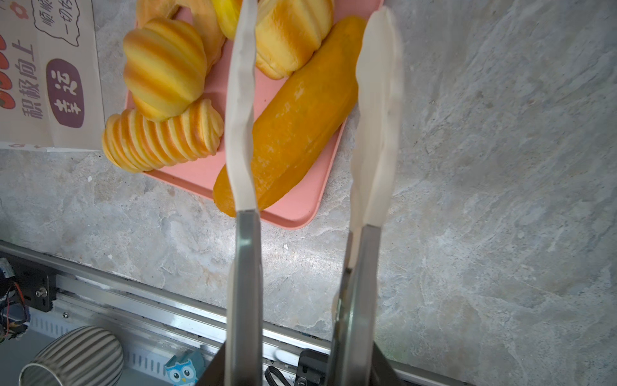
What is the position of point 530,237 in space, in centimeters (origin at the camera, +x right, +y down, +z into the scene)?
(23.4, 2.7, 21.7)

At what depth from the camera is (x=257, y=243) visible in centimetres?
6.7

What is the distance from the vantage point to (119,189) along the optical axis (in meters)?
0.310

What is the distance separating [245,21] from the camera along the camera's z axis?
0.243 ft

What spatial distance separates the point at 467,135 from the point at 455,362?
0.771ft

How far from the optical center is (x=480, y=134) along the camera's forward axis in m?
0.214

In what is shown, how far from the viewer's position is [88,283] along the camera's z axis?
34.5 centimetres

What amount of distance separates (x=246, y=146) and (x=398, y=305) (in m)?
0.258

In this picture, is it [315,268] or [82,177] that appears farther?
[82,177]

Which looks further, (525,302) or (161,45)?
(525,302)

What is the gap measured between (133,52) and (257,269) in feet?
0.729

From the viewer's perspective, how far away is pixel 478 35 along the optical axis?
0.670ft

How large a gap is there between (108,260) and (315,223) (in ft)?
1.059

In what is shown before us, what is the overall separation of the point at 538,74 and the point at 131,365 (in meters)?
0.609

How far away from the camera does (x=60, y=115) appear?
254 mm

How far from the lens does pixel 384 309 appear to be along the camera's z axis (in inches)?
10.08

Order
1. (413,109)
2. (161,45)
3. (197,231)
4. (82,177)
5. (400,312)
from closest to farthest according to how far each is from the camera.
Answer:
(161,45) < (413,109) < (400,312) < (197,231) < (82,177)

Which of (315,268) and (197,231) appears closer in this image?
(315,268)

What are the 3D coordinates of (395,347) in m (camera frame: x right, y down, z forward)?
(0.118, 0.155, 0.259)

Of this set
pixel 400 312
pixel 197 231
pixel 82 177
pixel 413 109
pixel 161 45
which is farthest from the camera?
pixel 82 177

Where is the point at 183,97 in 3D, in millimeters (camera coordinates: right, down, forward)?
(-109, -101, 209)

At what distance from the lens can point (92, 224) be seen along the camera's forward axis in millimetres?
328
